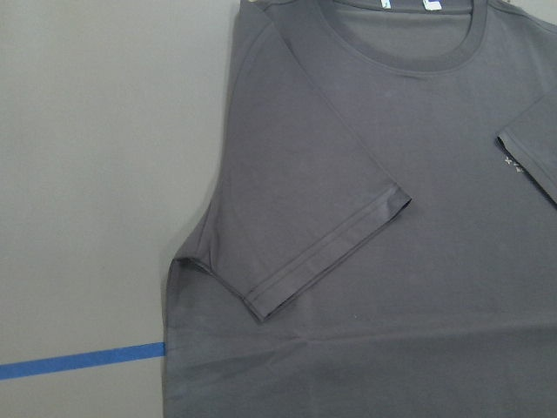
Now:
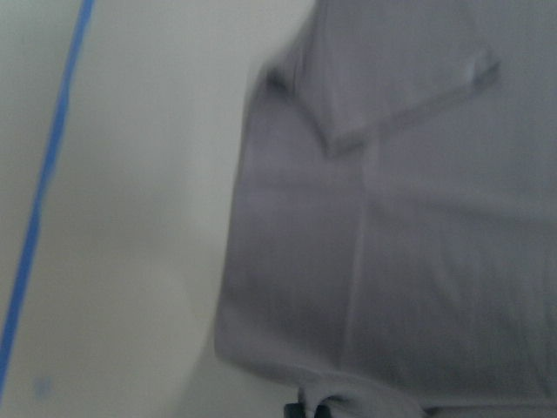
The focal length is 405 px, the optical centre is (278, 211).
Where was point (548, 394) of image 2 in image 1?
out of view
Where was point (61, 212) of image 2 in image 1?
out of view
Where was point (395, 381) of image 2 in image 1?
out of view
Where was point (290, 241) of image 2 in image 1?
out of view
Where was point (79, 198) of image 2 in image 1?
out of view
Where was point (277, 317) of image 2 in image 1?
out of view
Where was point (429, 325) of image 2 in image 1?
out of view
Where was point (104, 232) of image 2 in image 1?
out of view
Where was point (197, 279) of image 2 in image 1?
out of view
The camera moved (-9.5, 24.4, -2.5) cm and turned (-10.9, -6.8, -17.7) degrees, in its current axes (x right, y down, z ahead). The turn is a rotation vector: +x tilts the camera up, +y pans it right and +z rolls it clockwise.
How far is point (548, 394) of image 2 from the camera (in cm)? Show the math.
Same point in image 1: out of view, so can't triangulate
Estimated depth ≈ 31.2 cm
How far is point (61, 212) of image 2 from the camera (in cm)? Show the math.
Same point in image 1: out of view, so can't triangulate
Estimated depth ≈ 30.5 cm
